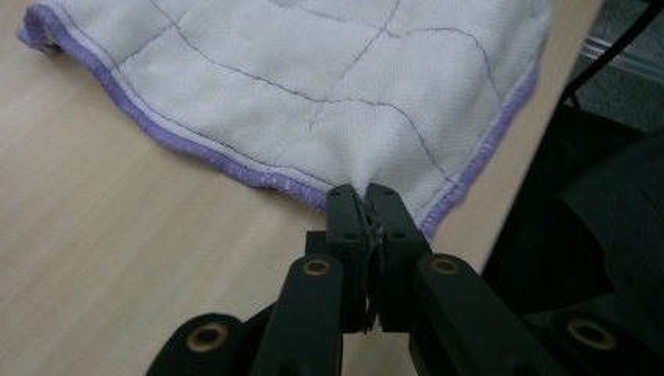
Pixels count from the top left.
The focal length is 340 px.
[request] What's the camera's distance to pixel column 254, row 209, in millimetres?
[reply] 131 mm
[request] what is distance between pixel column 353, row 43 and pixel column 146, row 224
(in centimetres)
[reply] 12.3 cm
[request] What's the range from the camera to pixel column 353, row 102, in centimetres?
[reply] 13.5 cm
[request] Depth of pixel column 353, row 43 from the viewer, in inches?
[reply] 6.5 in
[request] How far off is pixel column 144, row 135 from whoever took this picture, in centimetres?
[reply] 14.7 cm
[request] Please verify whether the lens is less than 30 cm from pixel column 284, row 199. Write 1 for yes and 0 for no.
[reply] 1
